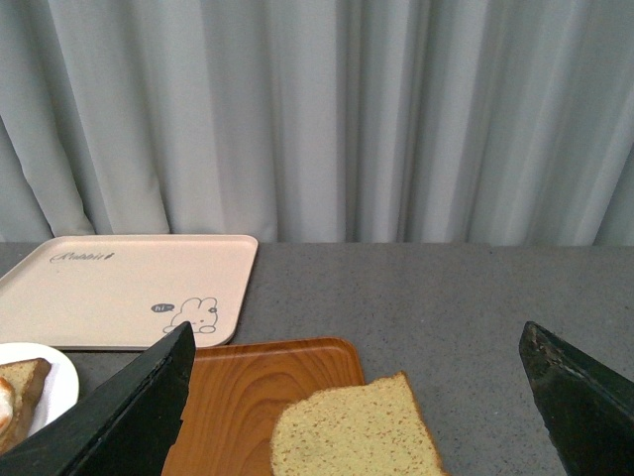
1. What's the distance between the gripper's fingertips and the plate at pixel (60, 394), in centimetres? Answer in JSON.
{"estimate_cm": 42.5}
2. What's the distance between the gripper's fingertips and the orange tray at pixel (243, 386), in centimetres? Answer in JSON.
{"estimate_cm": 37.0}
